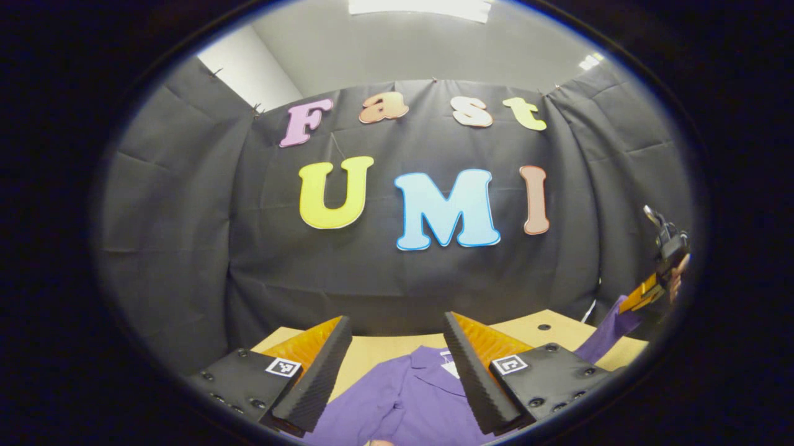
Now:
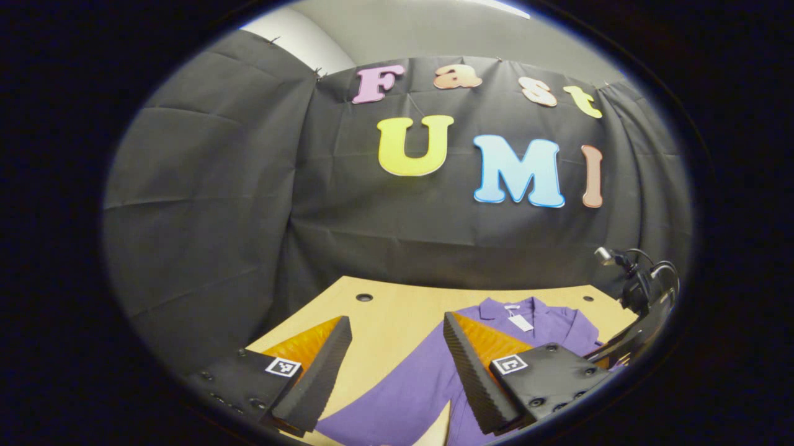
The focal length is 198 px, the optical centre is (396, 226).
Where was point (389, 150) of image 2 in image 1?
[309, 200]
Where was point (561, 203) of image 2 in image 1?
[496, 239]
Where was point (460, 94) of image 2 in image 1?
[384, 128]
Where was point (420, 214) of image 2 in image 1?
[343, 267]
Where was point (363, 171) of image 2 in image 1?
[287, 224]
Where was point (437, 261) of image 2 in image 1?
[366, 312]
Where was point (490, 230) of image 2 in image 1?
[418, 278]
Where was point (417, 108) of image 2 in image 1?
[339, 150]
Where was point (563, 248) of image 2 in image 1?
[507, 284]
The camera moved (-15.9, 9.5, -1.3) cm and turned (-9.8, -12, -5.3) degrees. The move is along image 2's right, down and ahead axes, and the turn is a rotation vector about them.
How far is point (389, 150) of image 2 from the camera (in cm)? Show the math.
Match in image 1: (309, 200)
Lens distortion: too large to triangulate
Depth ≈ 85.6 cm
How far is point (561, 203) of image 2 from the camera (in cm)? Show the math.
Match in image 1: (496, 239)
Lens distortion: too large to triangulate
Depth ≈ 62.7 cm
